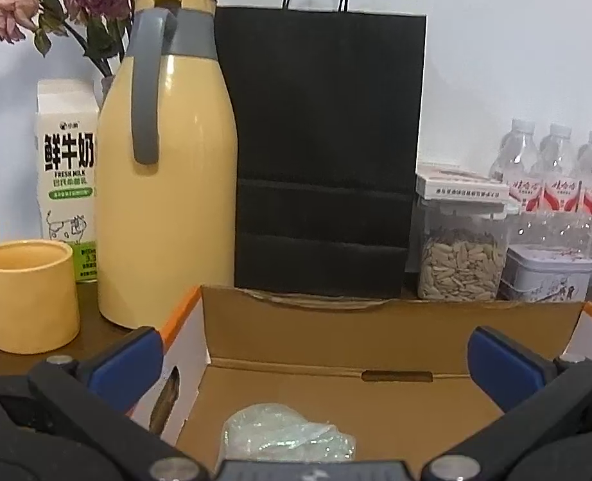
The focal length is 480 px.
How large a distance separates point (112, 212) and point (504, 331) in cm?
34.9

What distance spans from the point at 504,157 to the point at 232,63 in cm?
38.0

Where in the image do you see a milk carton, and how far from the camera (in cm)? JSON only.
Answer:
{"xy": [65, 182], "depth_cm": 48.4}

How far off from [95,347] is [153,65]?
24.1cm

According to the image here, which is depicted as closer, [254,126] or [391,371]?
[391,371]

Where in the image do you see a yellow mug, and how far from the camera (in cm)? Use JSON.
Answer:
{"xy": [23, 297], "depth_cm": 34.5}

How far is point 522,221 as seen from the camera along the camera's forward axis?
58.4 centimetres

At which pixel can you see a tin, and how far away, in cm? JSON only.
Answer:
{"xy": [546, 274], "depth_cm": 51.4}

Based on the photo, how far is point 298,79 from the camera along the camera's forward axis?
511 mm

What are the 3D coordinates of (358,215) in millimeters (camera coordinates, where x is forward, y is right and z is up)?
(530, 69, 28)

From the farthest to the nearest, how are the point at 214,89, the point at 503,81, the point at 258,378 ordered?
the point at 503,81
the point at 214,89
the point at 258,378

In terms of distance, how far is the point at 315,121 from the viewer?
517mm

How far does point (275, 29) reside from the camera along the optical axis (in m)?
0.502

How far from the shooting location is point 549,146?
1.941 feet

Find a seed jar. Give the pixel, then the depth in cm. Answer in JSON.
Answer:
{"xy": [460, 258], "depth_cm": 52.2}

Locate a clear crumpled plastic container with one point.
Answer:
(287,437)

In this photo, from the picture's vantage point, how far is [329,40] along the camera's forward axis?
495mm

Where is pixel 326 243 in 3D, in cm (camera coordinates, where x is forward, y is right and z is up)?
(53.9, 3.4, -0.4)

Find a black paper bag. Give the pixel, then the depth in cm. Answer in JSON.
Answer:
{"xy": [325, 149], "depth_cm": 52.2}

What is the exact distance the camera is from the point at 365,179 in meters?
0.522

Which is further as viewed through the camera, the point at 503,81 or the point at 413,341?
the point at 503,81

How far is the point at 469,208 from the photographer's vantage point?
493 mm

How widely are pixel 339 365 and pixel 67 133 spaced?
1.211ft
